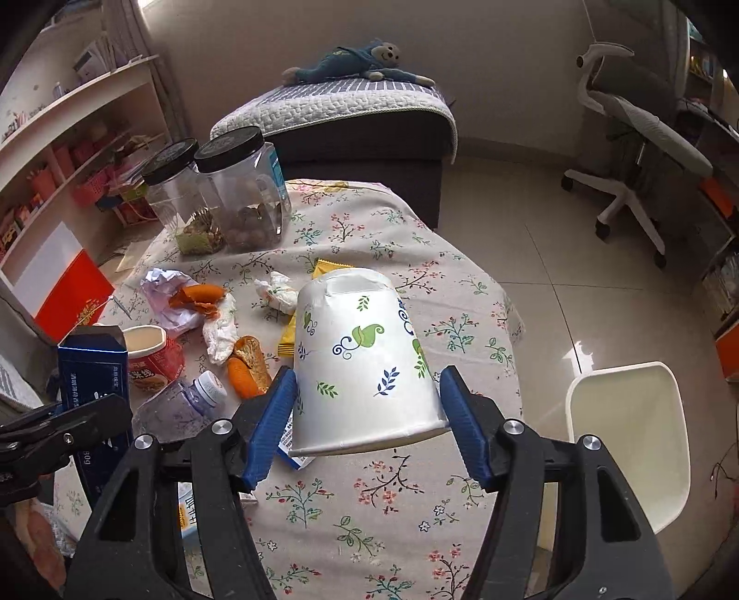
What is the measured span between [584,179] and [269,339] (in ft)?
4.258

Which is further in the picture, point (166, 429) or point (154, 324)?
point (154, 324)

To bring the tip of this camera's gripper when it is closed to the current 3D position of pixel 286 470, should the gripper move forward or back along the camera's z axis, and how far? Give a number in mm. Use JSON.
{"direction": "forward", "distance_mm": 79}

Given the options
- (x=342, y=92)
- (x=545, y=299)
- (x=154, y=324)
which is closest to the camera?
(x=154, y=324)

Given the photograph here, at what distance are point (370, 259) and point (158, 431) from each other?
307 mm

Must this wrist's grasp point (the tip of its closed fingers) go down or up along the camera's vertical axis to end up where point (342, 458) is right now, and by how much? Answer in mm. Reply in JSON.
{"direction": "down", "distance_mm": 96}

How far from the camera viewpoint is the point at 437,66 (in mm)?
804

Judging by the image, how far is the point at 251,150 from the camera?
279 mm

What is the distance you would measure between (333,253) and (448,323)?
0.532ft

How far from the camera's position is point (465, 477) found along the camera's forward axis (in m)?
0.196

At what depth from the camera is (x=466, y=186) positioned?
3.088 feet

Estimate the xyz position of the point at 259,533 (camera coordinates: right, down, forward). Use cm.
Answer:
(-9.4, 19.8, 16.9)

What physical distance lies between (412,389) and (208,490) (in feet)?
0.256

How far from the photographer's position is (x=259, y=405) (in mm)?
87

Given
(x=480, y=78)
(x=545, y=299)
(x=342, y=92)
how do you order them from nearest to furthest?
(x=342, y=92) → (x=545, y=299) → (x=480, y=78)

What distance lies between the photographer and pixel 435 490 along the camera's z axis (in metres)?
0.192

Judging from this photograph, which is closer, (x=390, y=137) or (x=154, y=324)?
(x=154, y=324)

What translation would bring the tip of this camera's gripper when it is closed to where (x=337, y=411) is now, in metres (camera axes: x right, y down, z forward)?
(-0.013, 0.004, -0.029)

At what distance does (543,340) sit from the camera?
1.814 feet

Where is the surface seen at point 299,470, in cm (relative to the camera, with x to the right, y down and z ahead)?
(-6.1, 14.4, 20.9)

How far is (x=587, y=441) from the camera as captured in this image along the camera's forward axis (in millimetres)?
61

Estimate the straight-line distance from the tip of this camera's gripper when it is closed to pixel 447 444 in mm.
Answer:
138

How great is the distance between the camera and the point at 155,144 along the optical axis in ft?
2.773

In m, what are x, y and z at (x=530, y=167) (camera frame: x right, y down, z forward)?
(0.733, -0.613, 1.049)

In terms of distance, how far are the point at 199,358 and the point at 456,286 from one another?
0.308m

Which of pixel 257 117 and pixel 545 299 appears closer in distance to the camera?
pixel 257 117

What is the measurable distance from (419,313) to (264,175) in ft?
0.823
